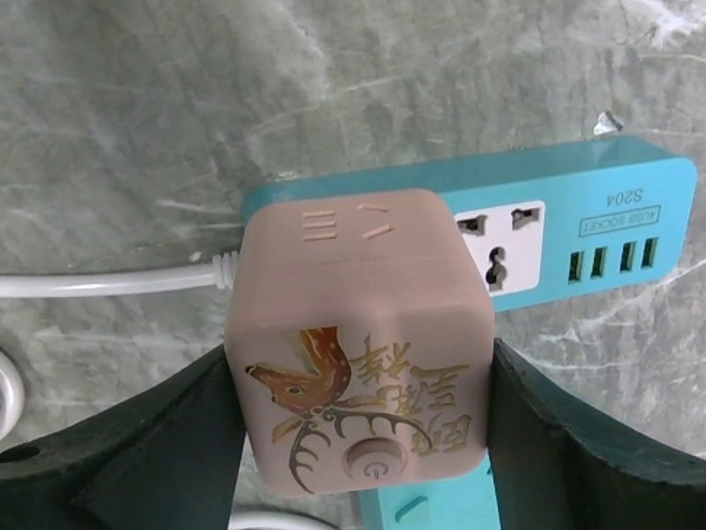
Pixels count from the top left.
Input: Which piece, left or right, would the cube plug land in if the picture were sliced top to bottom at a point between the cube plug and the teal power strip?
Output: left
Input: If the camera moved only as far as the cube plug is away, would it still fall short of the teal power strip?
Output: yes
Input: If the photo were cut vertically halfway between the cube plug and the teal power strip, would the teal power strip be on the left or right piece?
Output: right
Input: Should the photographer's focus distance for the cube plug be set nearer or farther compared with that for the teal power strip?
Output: nearer
